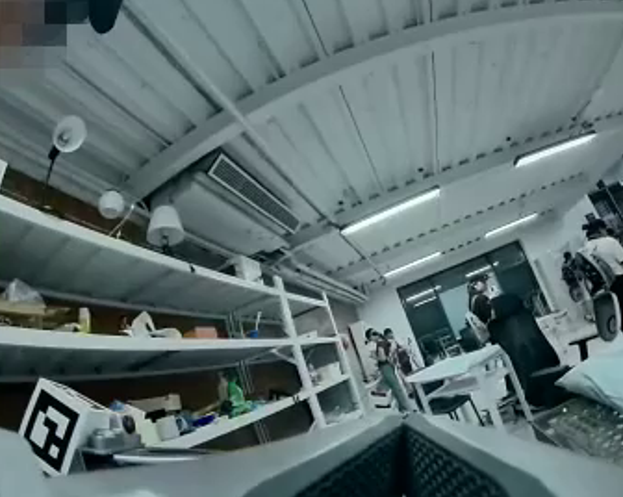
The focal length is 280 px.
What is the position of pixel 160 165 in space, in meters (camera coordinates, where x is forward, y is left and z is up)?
(2.095, 1.138, 0.610)

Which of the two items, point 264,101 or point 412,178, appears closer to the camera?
point 264,101

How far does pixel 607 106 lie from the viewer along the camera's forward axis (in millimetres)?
2165

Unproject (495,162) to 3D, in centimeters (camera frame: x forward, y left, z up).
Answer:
(291.6, -220.3, 115.2)

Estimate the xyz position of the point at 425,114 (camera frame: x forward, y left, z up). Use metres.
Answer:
(2.313, -0.967, 1.264)

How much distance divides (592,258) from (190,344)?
3020 mm

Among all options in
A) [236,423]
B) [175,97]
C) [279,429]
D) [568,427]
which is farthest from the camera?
[279,429]

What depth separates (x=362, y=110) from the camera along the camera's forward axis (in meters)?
2.20

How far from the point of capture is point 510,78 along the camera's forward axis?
76.50 inches

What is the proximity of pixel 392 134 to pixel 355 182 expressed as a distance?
0.72 m

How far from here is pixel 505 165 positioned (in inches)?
114.28

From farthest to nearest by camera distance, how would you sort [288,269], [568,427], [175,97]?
[288,269], [175,97], [568,427]

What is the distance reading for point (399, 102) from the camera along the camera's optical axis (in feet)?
7.14

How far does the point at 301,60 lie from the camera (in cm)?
175.0

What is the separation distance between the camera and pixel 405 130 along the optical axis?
248.8cm

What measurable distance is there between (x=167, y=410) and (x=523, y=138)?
13.956 feet

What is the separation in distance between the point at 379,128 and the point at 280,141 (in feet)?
2.85

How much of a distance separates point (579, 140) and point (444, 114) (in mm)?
1858

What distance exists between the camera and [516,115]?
2.40 meters

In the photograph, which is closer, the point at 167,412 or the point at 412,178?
the point at 167,412

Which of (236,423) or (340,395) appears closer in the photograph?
(236,423)

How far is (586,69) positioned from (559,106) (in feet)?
1.89

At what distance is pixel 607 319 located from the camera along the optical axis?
145.0 centimetres
